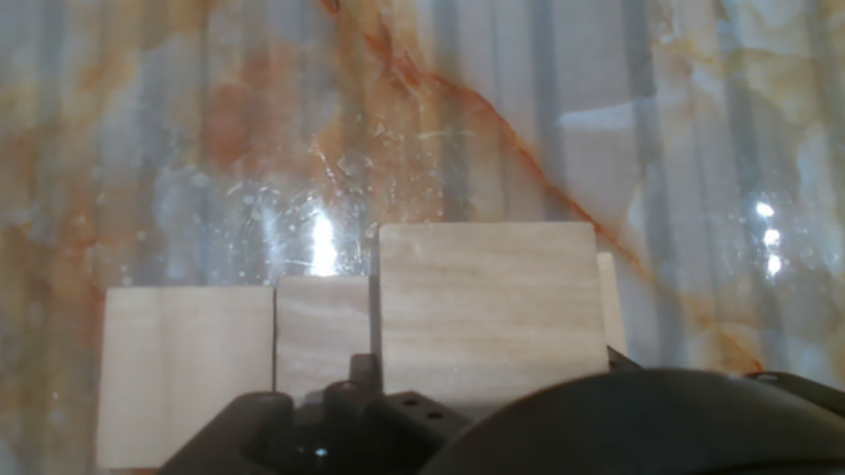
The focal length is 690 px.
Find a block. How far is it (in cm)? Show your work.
Pixel: (188, 352)
Edges: (102, 378), (271, 378)
Size in pixels = 271 − 102 = 169 px
Actual size ≈ 5.7 cm
Distance = focal length × actual size / size in pixels = 690 × 5.7 / 169 = 23.3 cm
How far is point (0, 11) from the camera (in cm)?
32.1
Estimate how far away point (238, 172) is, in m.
0.31
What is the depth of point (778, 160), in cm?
32.3
